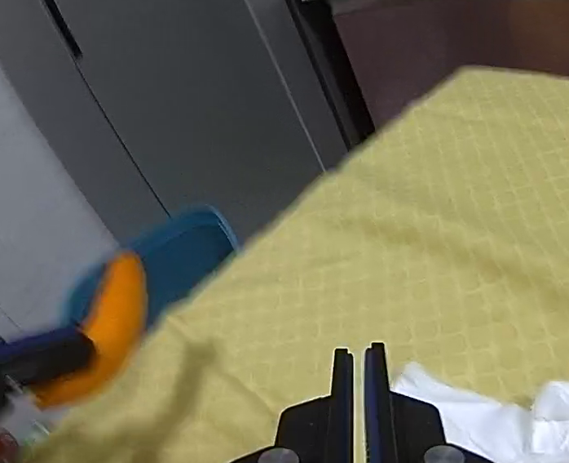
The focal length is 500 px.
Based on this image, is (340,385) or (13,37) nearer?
(340,385)

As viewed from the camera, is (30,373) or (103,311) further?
(103,311)

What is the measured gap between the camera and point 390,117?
72.4 cm

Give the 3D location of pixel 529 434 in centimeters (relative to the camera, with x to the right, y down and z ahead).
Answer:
(8.6, 7.3, 15.3)

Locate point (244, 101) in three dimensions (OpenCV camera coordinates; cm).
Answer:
(-6.2, -19.3, 73.3)

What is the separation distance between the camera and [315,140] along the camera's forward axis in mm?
731

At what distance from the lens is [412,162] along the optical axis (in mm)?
313

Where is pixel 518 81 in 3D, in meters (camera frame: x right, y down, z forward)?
(0.172, -0.114, 0.334)

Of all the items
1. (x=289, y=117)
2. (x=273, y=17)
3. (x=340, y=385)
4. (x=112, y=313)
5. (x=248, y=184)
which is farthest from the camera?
(x=248, y=184)

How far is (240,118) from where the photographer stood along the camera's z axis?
2.521 feet

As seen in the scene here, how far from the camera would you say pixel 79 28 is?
84.2cm

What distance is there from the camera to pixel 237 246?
44.7 centimetres

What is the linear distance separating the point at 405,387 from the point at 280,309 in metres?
0.089

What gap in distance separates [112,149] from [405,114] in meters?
0.885

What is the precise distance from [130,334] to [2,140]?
4.163 ft

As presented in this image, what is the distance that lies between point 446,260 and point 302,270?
0.083 meters

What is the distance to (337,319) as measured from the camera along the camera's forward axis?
0.799 feet

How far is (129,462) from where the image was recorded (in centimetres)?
22.8

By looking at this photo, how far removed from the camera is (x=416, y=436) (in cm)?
8.4

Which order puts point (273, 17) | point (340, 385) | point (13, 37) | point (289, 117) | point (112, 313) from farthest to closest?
point (13, 37) → point (289, 117) → point (273, 17) → point (112, 313) → point (340, 385)

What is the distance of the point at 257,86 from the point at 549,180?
51.8 cm

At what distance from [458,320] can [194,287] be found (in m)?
0.382

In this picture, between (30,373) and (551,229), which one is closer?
(30,373)
